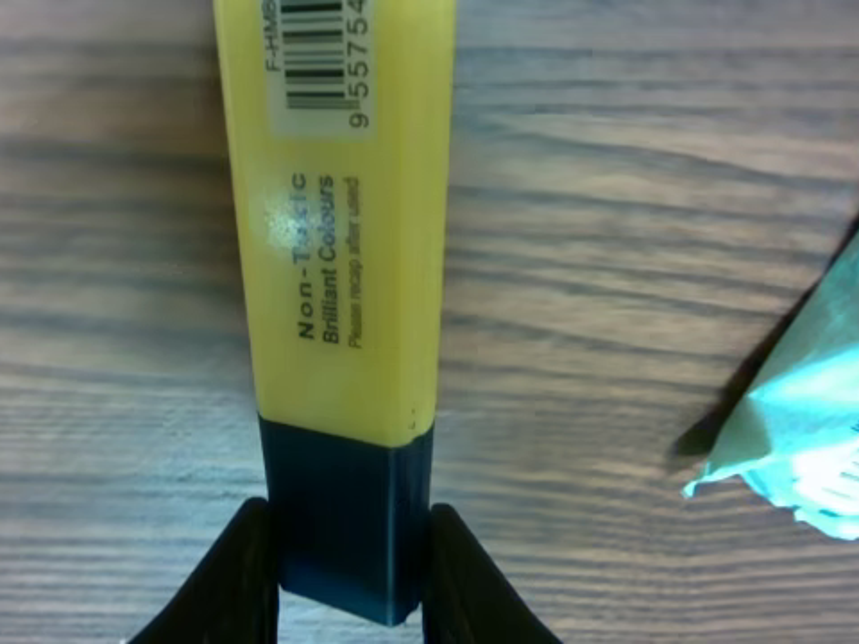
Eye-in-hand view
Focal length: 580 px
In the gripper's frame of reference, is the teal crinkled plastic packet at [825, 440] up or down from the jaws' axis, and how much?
Up 10 mm
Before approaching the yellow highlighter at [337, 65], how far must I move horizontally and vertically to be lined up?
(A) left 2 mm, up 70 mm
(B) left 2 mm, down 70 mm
(A)
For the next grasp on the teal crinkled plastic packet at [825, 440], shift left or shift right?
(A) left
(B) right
(B)
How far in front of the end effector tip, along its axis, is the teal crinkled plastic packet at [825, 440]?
12 mm
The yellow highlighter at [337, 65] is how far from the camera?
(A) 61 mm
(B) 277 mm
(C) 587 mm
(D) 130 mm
(A)
